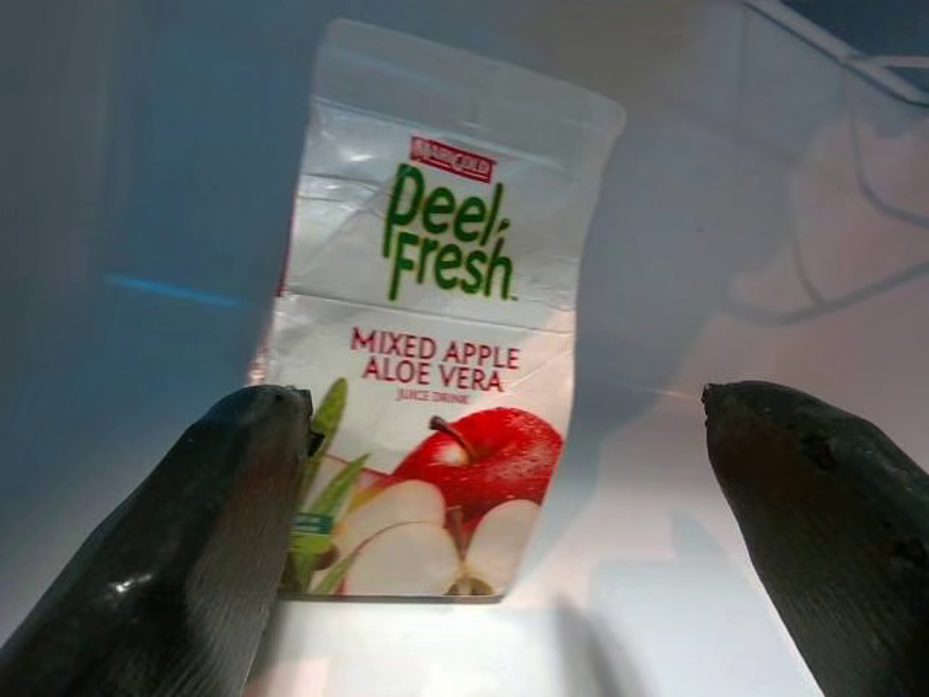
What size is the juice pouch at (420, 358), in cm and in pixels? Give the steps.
Real size ≈ 10.9 cm
Endpoints: (377, 596), (476, 57)
Size in pixels = √((476 - 377)² + (596 - 57)²) = 548 px
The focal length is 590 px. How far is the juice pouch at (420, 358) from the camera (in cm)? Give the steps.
Depth = focal length · real size / size in pixels = 590 · 10.9 / 548 = 11.7 cm
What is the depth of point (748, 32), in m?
0.223
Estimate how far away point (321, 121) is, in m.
0.108
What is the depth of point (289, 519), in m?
0.090
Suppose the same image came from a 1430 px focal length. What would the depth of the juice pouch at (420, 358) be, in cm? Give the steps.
Depth = focal length · real size / size in pixels = 1430 · 10.9 / 548 = 28.4 cm
